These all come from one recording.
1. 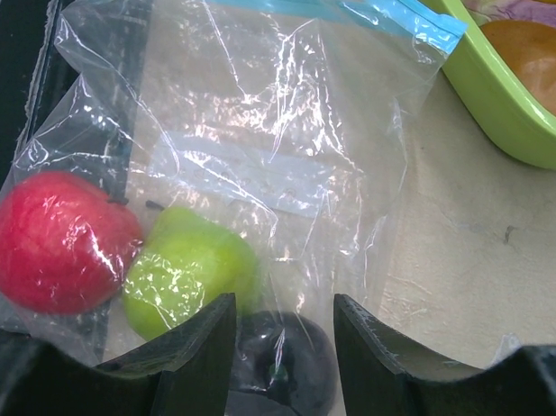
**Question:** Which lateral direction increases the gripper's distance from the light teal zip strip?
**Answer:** Left.

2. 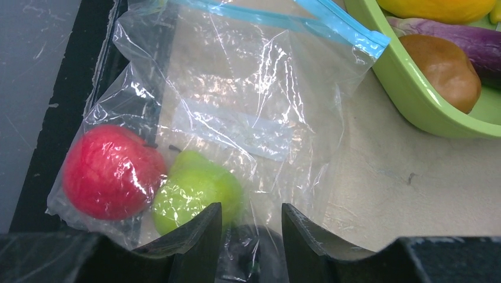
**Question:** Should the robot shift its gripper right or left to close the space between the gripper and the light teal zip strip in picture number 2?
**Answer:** Right.

